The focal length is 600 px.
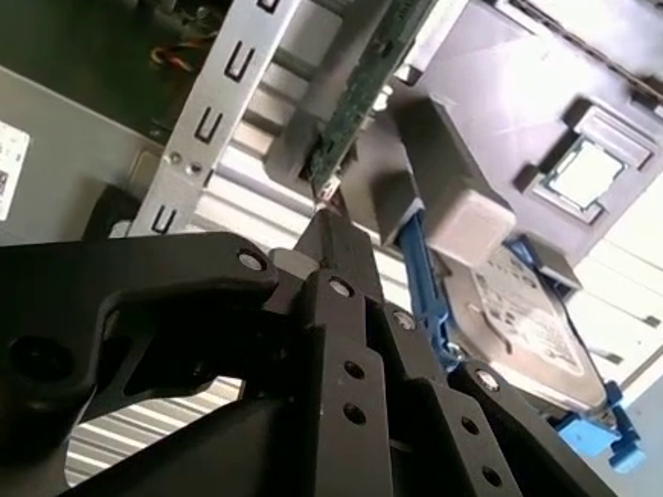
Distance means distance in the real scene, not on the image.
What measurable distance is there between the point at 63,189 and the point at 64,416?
0.541ft

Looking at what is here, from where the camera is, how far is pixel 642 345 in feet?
1.48

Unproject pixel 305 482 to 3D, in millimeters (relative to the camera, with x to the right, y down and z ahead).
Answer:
(-3, 26, 66)

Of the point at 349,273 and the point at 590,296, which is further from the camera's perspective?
the point at 590,296

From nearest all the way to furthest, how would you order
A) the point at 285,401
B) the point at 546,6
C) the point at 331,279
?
the point at 285,401 → the point at 331,279 → the point at 546,6

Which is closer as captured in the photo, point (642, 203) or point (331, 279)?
point (331, 279)

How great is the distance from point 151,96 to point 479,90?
194mm

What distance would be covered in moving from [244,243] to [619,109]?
12.05 inches

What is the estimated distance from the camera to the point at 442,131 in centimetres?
30.6

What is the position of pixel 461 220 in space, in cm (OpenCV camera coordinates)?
(5.0, -1.1, 23.5)

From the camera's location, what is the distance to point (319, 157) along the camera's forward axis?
1.033 ft

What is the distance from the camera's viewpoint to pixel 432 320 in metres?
0.27

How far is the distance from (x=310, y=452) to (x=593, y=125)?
33.2cm

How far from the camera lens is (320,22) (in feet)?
1.09

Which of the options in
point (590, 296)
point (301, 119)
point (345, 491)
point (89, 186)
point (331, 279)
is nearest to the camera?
point (345, 491)

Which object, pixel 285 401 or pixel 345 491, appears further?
pixel 285 401

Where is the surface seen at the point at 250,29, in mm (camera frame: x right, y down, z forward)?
(-23, -62, 172)

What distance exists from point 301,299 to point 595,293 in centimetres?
36.5

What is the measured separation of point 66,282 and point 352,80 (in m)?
0.26

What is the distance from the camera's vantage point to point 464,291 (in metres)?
0.30

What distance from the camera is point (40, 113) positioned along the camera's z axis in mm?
198

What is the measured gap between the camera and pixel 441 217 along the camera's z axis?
0.779 feet

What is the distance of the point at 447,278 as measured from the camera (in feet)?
1.01
